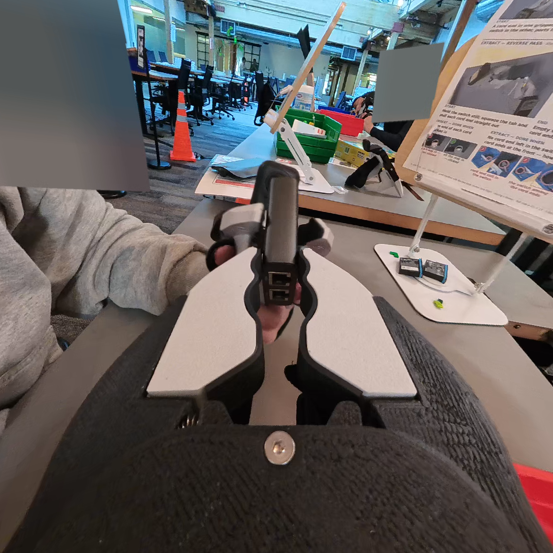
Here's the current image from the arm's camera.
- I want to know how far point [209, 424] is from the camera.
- 5.8 cm
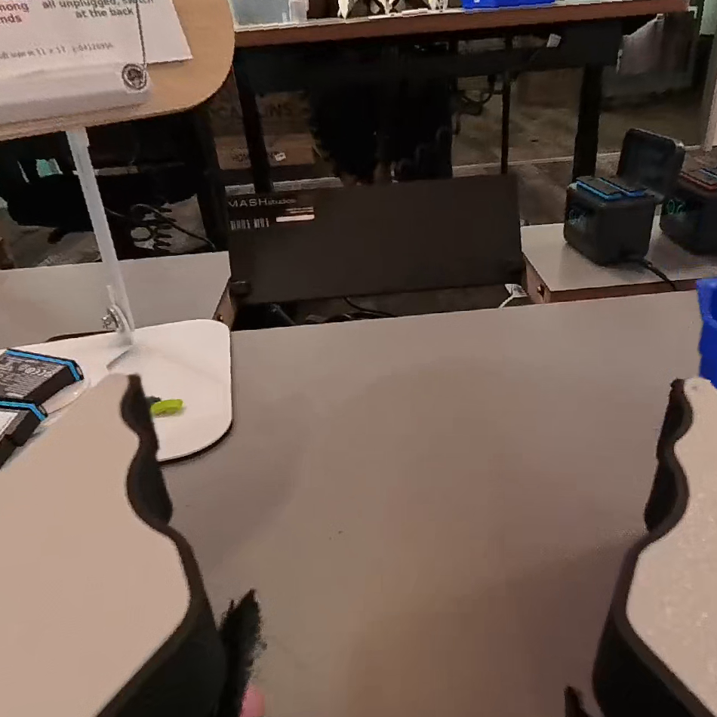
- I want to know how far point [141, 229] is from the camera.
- 218.5 cm
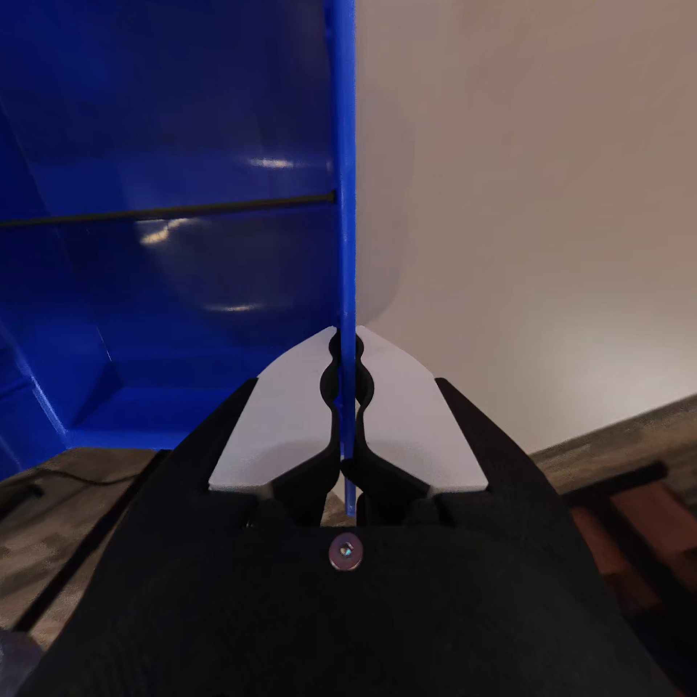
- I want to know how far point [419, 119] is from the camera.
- 15.8 cm
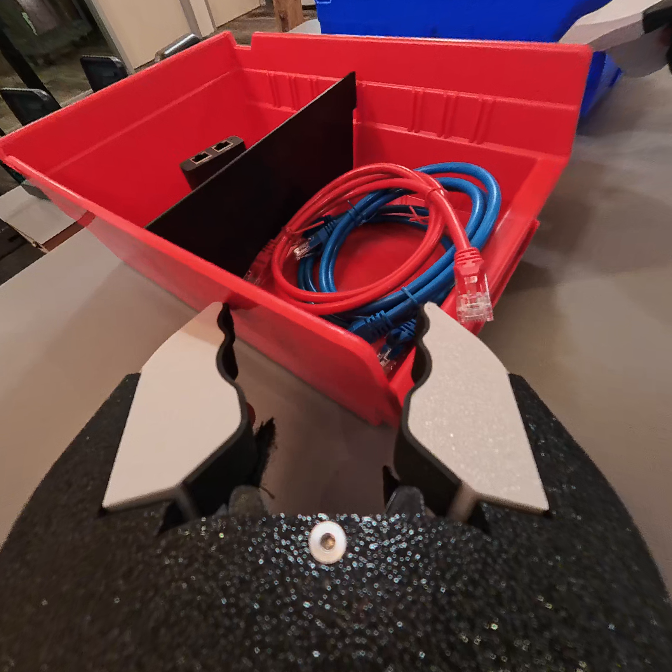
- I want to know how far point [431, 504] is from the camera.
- 7.2 cm
